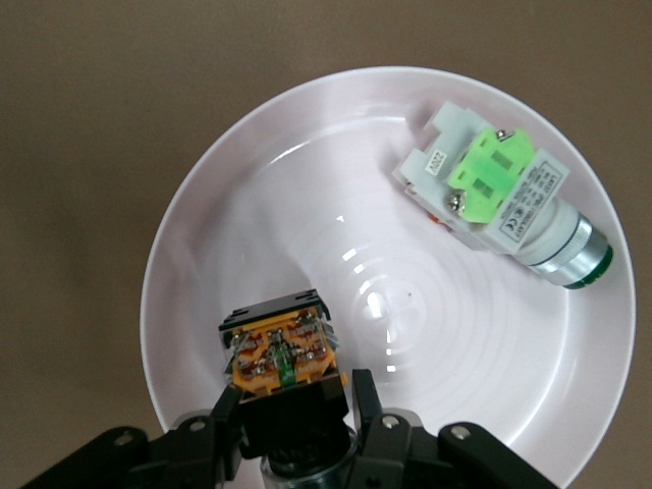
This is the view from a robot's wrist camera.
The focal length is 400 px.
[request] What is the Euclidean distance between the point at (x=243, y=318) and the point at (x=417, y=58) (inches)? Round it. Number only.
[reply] 5
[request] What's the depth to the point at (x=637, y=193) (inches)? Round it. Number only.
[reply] 7
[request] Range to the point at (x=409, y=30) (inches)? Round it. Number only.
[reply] 6
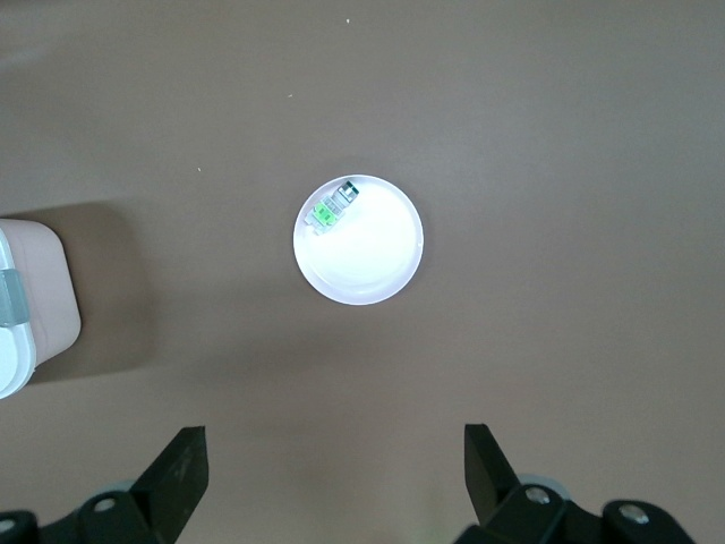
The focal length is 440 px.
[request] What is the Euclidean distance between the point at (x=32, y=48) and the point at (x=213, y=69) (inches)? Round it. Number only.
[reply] 10
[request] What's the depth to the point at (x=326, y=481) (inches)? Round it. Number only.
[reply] 27
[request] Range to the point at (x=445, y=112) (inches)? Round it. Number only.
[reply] 24
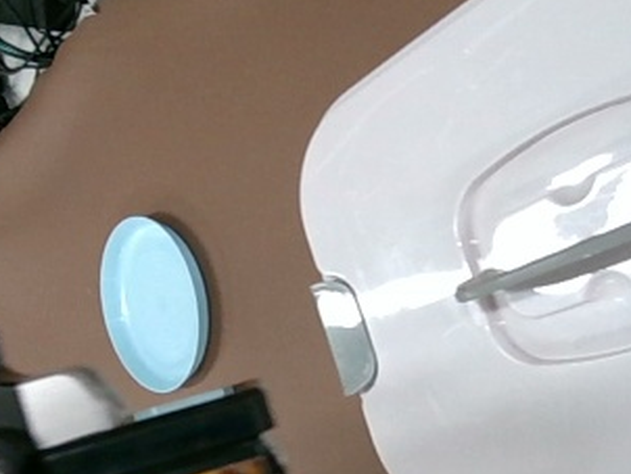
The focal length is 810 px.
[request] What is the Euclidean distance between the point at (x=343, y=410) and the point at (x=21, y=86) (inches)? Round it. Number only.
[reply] 24
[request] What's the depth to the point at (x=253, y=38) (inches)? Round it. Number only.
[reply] 28
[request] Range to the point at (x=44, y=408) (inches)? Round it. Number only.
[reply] 6
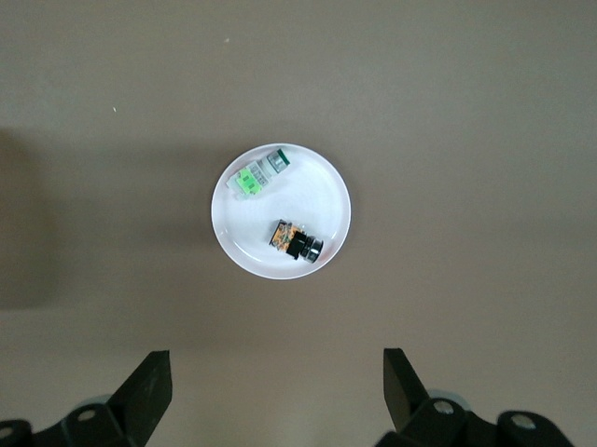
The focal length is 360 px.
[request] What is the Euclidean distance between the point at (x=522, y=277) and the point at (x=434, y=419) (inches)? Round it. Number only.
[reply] 20
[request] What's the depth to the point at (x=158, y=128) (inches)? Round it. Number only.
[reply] 18
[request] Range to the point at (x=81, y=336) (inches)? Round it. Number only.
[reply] 21
